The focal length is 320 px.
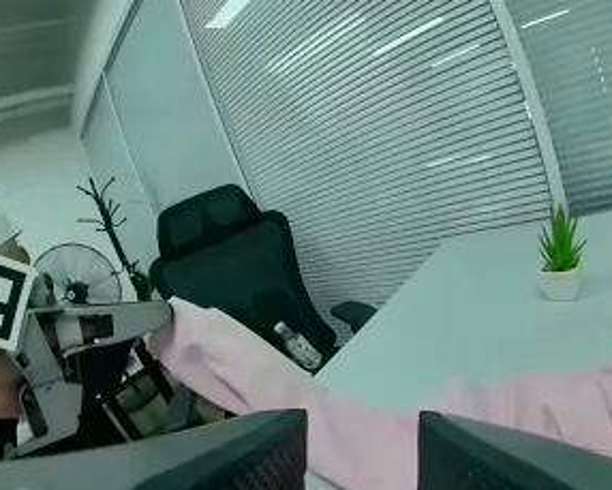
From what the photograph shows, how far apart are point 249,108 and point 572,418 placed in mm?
1304

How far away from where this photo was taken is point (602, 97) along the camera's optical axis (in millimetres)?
491

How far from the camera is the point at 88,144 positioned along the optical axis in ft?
9.144

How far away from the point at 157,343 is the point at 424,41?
85.6 cm

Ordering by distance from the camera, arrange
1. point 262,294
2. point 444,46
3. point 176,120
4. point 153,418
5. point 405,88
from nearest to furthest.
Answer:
point 444,46 < point 405,88 < point 262,294 < point 176,120 < point 153,418

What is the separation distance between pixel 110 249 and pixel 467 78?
312.1cm

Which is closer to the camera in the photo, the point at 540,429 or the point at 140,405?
the point at 540,429

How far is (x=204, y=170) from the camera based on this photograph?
1.579 m

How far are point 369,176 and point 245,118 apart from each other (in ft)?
1.945

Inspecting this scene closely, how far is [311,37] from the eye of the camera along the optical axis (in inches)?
36.43

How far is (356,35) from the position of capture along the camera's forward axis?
828 mm

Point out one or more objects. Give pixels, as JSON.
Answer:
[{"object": "sleeve", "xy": [322, 409]}]

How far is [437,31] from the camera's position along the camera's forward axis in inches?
26.82

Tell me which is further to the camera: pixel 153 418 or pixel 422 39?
pixel 153 418

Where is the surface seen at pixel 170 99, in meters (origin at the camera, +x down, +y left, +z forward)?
(-0.741, 0.712, 1.582)

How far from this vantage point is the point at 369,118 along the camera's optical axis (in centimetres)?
90.2

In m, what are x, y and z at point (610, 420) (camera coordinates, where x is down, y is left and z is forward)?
(0.127, -0.212, 0.150)

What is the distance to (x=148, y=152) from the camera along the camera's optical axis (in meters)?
1.945
